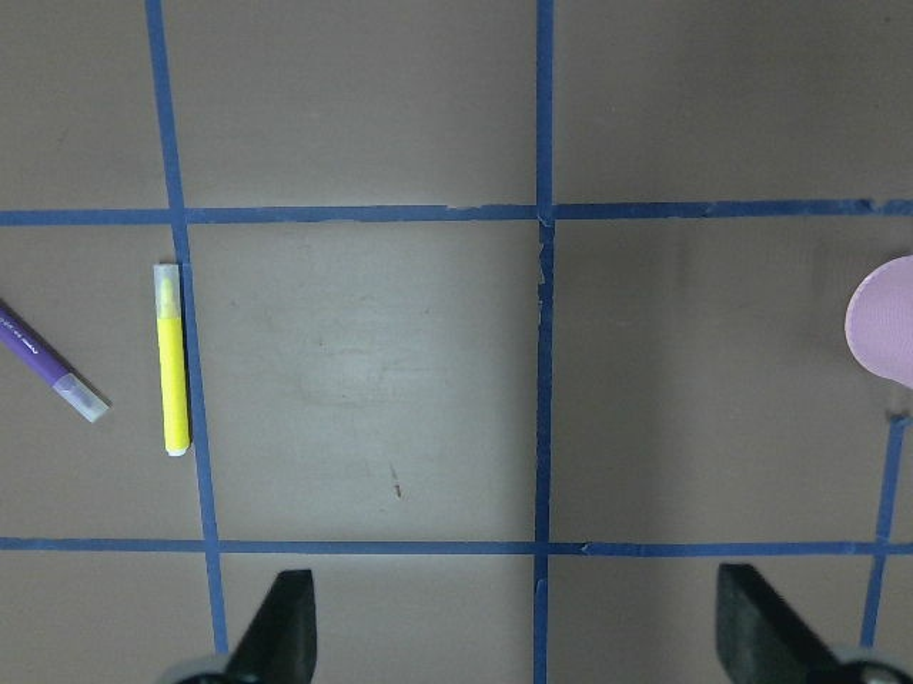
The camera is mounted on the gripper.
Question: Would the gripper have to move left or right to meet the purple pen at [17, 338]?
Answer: left

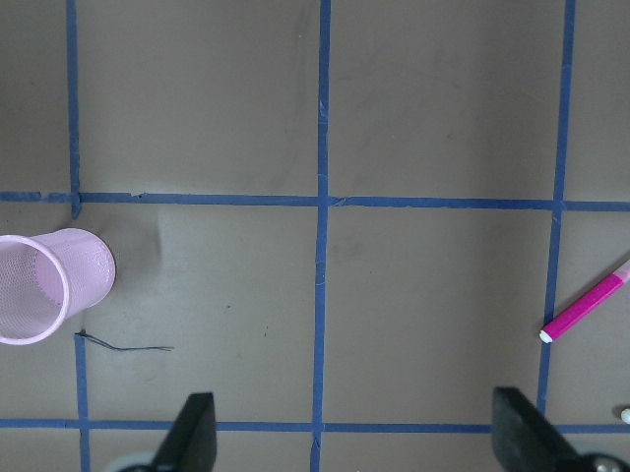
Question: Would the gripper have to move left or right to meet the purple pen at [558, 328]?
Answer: right

